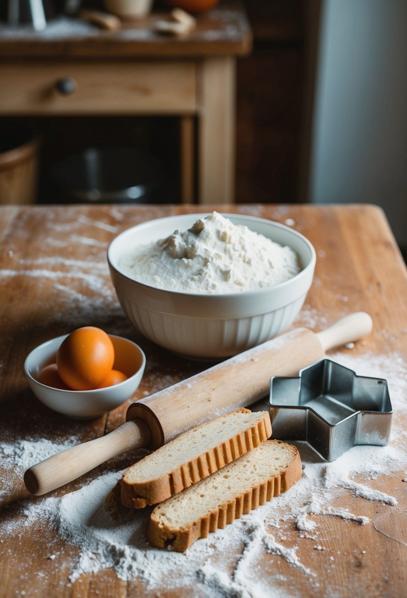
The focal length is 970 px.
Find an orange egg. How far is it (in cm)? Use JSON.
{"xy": [85, 358], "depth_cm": 81.0}
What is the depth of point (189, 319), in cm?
85.5
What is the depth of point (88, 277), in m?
1.080
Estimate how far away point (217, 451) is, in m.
0.746
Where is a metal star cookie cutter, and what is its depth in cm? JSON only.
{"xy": [331, 408], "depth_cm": 85.4}
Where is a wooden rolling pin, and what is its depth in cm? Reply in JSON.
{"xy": [198, 401], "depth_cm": 81.1}
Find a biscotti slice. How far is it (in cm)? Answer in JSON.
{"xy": [225, 495], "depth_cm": 73.7}
